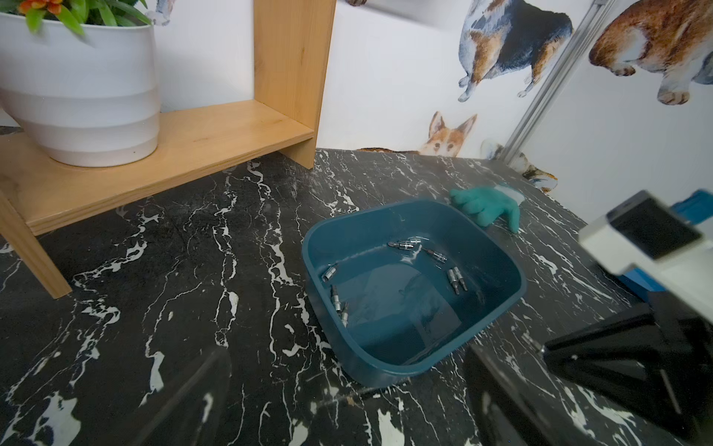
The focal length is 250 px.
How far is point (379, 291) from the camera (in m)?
0.303
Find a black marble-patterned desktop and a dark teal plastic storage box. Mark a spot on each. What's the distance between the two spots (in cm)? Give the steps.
Black marble-patterned desktop: at (192, 289), depth ~ 25.6 cm
Dark teal plastic storage box: at (386, 347), depth ~ 25.4 cm
Gap across the image ~ 20.6 cm
Depth gap = 25.6 - 25.4 = 0.2 cm
Total distance = sqrt(gap across the image**2 + depth gap**2) = sqrt(20.6**2 + 0.2**2) = 20.6 cm
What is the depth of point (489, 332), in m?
0.300
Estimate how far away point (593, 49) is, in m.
0.621
